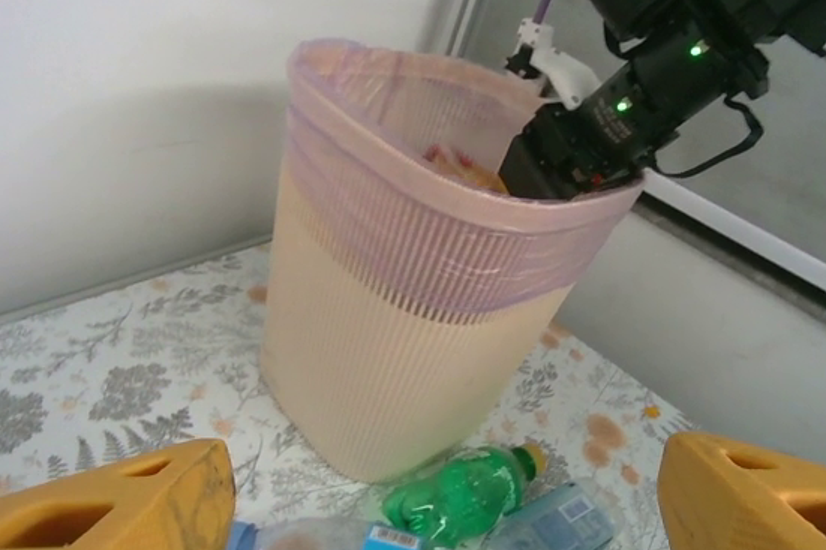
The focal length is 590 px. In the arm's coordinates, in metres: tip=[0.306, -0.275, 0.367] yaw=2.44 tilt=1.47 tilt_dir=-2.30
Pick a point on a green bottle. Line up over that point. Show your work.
Green bottle: pixel (463, 493)
Spot straight below the gripper: below the picture
Gap right in the picture ≈ 0.110 m
Gap up in the picture ≈ 0.236 m
Picture right, in the arm's axes = (cos(yaw), sin(yaw)) = (cos(2.44), sin(2.44)) = (-0.764, 0.645)
Picture up, in the arm's axes = (-sin(yaw), cos(yaw)) = (-0.645, -0.764)
Move = gap right × picture right + gap up × picture up = 0.110 × (-0.764, 0.645) + 0.236 × (-0.645, -0.764) = (-0.236, -0.109) m
Goal = tip + move = (0.306, -0.275) + (-0.236, -0.109) = (0.070, -0.384) m
Distance to move = √((-0.236)² + (-0.109)²) = 0.260 m
Already lined up (within 0.02 m)? 0.260 ≥ 0.02, so no
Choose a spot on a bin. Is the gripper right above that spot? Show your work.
Bin: pixel (396, 336)
Spot straight below the gripper: below the picture
Gap right in the picture ≈ 0.022 m
Gap up in the picture ≈ 0.254 m
Picture right, in the arm's axes = (cos(yaw), sin(yaw)) = (cos(2.44), sin(2.44)) = (-0.764, 0.645)
Picture up, in the arm's axes = (-sin(yaw), cos(yaw)) = (-0.645, -0.764)
Move = gap right × picture right + gap up × picture up = 0.022 × (-0.764, 0.645) + 0.254 × (-0.645, -0.764) = (-0.181, -0.180) m
Goal = tip + move = (0.306, -0.275) + (-0.181, -0.180) = (0.125, -0.455) m
Distance to move = √((-0.181)² + (-0.180)²) = 0.255 m
Lined up (within 0.02 m)? 0.255 ≥ 0.02, so no
